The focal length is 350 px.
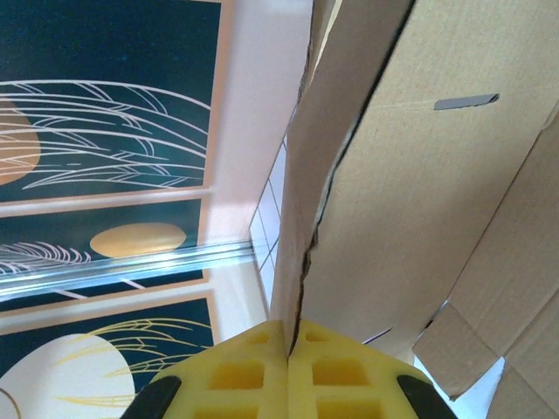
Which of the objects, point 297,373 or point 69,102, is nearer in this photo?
point 297,373

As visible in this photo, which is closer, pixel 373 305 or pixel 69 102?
pixel 373 305

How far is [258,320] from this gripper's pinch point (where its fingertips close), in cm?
72.0

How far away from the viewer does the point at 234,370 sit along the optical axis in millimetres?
71

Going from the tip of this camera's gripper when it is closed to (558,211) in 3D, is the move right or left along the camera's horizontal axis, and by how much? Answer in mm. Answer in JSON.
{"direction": "right", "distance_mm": 131}

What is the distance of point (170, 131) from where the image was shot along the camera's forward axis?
0.44 meters

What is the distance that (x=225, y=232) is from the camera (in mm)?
761

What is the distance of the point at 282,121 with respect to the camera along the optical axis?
1.560 ft

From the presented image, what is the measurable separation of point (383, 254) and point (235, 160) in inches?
15.44

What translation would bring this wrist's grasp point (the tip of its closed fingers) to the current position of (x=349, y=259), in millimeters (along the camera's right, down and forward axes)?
(30, -13, 66)

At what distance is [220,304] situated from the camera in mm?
778

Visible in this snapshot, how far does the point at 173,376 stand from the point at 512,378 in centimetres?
21.3

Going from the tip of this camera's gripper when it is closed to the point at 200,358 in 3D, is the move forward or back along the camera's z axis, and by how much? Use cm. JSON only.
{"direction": "back", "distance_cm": 2.3}

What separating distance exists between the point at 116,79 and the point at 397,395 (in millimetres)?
387

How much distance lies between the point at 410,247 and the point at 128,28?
0.30 meters

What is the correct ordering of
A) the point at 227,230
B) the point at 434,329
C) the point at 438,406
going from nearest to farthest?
1. the point at 438,406
2. the point at 434,329
3. the point at 227,230

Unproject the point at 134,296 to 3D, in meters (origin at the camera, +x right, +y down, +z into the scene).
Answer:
(-0.315, 0.180, 0.744)

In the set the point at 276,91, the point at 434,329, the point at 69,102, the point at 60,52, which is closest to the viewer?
the point at 434,329

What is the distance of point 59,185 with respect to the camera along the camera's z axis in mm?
477

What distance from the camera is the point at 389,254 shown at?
0.561 feet

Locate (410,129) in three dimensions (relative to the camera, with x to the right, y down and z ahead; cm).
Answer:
(4.8, -3.1, 12.6)

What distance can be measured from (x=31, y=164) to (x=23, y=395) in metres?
0.46

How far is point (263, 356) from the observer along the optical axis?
0.233 feet

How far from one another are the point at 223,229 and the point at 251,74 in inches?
16.05

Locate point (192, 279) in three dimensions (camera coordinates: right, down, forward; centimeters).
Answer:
(-19.8, 15.2, 78.9)

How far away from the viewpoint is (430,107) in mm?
123

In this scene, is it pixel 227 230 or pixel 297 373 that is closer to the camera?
pixel 297 373
